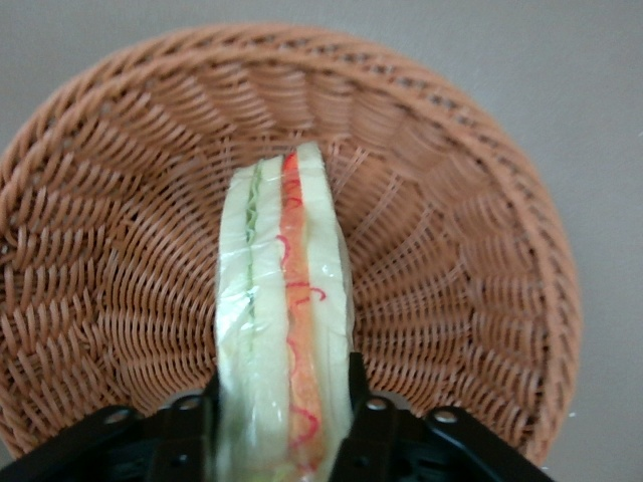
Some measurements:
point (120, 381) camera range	0.238 m
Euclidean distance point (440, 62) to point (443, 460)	0.187 m
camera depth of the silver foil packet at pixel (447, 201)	No silver foil packet in view
